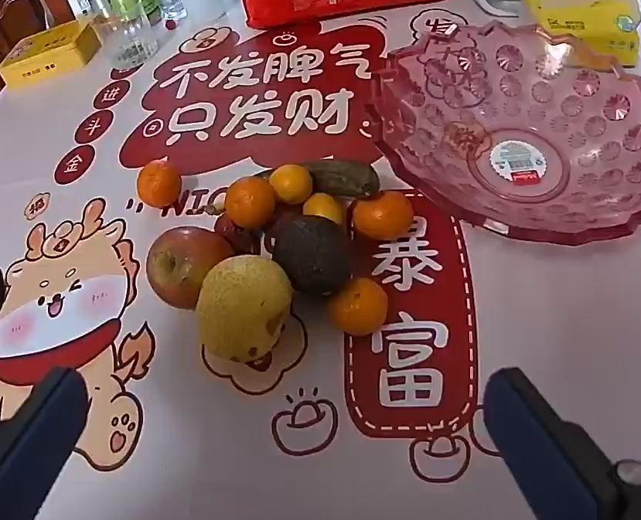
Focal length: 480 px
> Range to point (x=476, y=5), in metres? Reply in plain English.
Measured from the camera, point (x=476, y=5) is 0.570 m away.
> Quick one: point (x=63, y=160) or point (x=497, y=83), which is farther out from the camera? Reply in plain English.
Of point (x=497, y=83) and point (x=63, y=160), the one with the larger depth is point (x=63, y=160).
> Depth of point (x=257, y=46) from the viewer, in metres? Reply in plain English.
The distance from the camera to point (x=257, y=46) comes out to 0.577 m.
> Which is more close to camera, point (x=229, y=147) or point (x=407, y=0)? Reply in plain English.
In the comparison between point (x=229, y=147) and point (x=407, y=0), the closer to the camera is point (x=229, y=147).
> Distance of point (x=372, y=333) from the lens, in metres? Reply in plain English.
Measured from the camera, point (x=372, y=333) is 0.336 m away.
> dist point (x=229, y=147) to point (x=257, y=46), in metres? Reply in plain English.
Point (x=229, y=147) and point (x=257, y=46) sit about 0.199 m from each other.
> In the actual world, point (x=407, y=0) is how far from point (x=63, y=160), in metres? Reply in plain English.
The distance of point (x=407, y=0) from point (x=63, y=160) is about 0.503 m.
